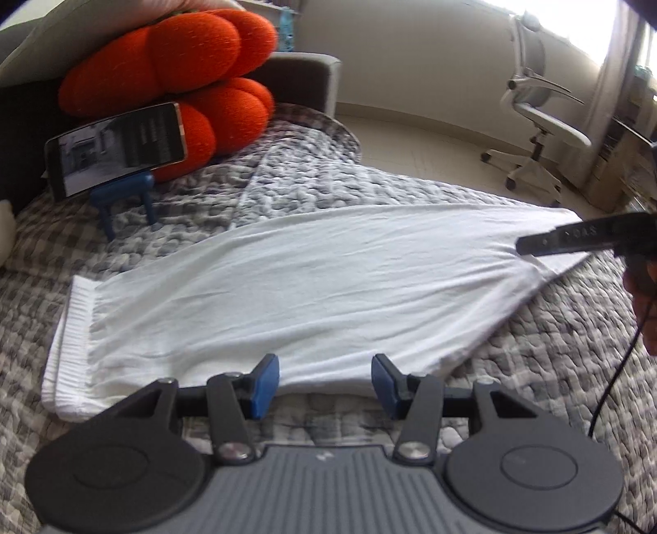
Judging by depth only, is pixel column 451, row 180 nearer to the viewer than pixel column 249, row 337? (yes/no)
no
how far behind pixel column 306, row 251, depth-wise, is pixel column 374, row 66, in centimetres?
134.3
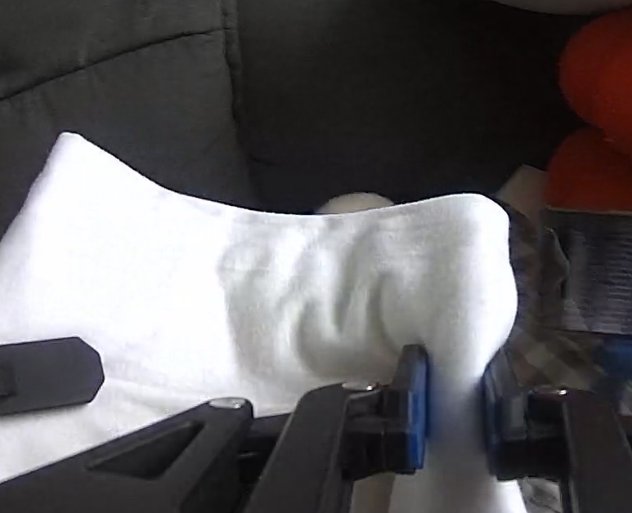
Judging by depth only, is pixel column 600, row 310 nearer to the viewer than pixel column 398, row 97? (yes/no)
yes
